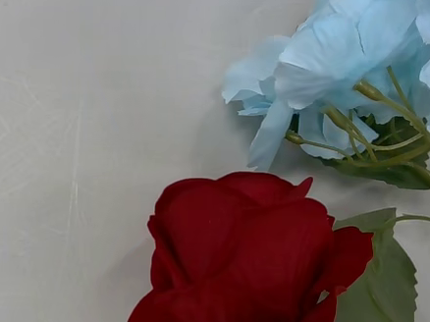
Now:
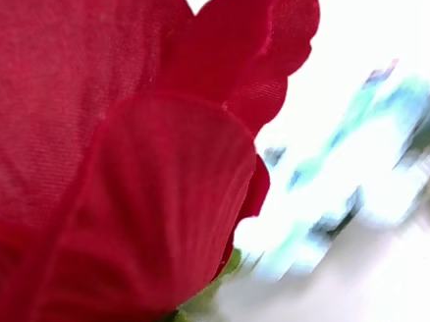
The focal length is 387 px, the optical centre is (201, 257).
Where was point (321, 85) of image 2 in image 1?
out of view
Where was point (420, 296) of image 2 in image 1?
out of view
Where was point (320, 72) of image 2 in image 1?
out of view
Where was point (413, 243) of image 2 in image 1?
out of view
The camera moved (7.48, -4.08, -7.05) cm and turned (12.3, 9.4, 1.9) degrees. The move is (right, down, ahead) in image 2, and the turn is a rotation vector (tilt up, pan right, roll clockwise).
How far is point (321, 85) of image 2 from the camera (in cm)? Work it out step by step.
Same point in image 1: out of view, so can't triangulate
Estimated depth ≈ 38.6 cm
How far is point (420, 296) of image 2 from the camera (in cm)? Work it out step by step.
Same point in image 1: out of view, so can't triangulate
Estimated depth ≈ 38.0 cm
